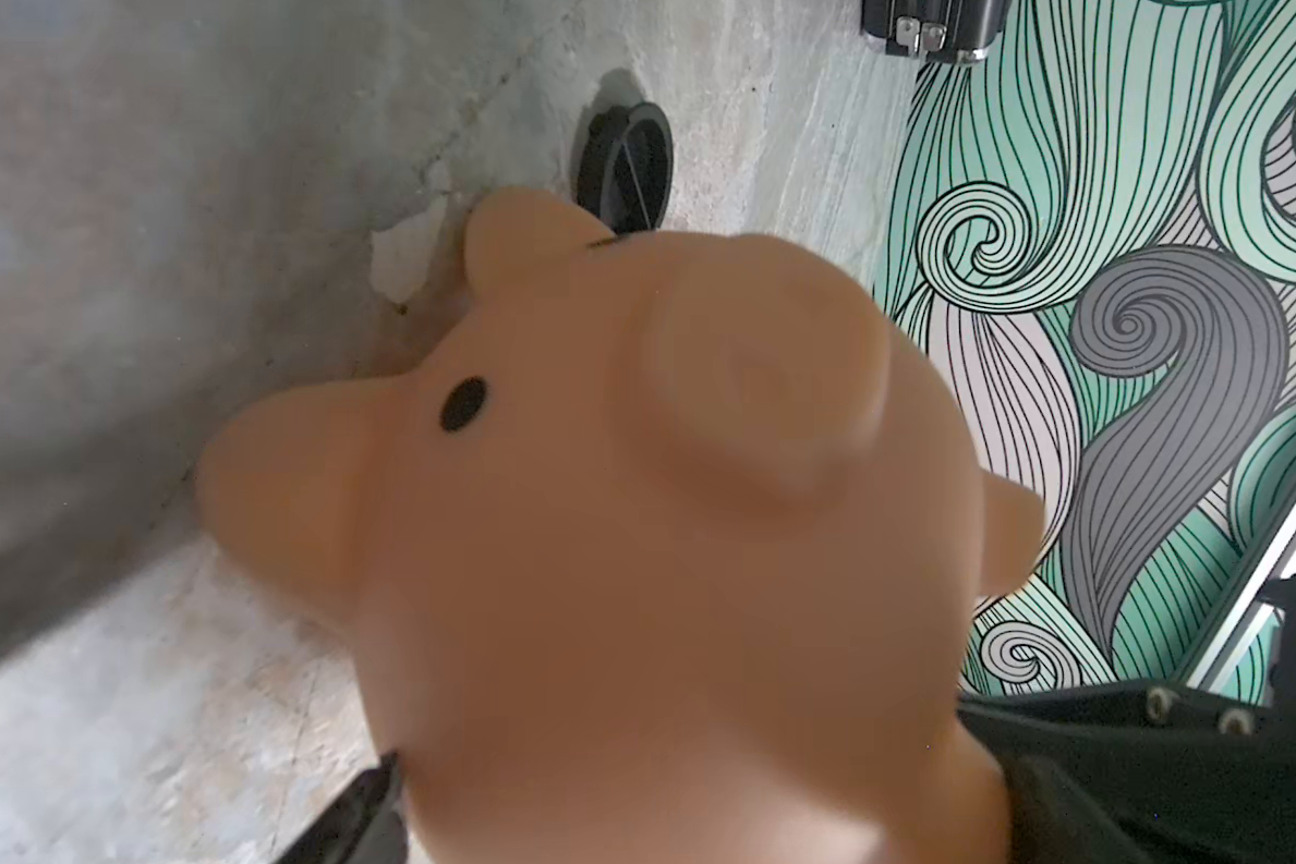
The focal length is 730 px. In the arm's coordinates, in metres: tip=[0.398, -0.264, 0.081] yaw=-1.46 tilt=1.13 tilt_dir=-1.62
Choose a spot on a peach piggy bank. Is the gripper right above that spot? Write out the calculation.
Peach piggy bank: at (646, 543)
Where the gripper would land: (694, 786)
Offset right in the picture ≈ 0.006 m, after correcting for the viewing angle (in raw pixels, the point is left of the landing spot)
Offset up in the picture ≈ 0.034 m
Picture right, in the arm's axes = (cos(yaw), sin(yaw)) = (cos(-1.46), sin(-1.46)) = (0.111, -0.994)
Picture up, in the arm's axes = (-sin(yaw), cos(yaw)) = (0.994, 0.111)
Move = offset right × picture right + offset up × picture up = 0.006 × (0.111, -0.994) + 0.034 × (0.994, 0.111) = (0.034, -0.002) m
Target = tip + move = (0.398, -0.264) + (0.034, -0.002) = (0.432, -0.266) m
Length of the move = √(0.034² + (-0.002)²) = 0.034 m
Lined up (within 0.02 m)? 0.034 ≥ 0.02, so no
